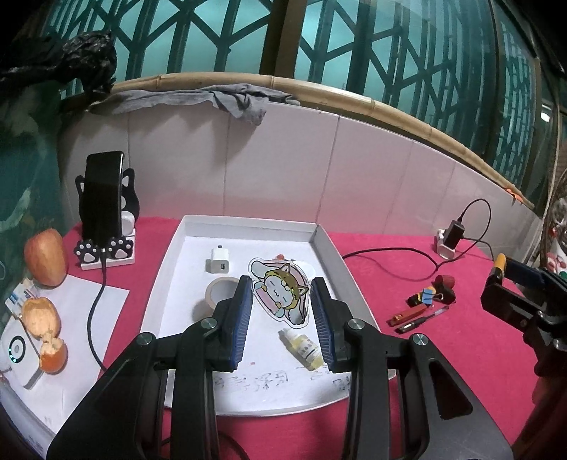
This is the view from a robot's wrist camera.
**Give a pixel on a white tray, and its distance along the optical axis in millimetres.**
[329, 247], 362 mm

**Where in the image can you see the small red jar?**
Not in the image

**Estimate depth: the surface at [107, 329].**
182 mm

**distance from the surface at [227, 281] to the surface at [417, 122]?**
550 mm

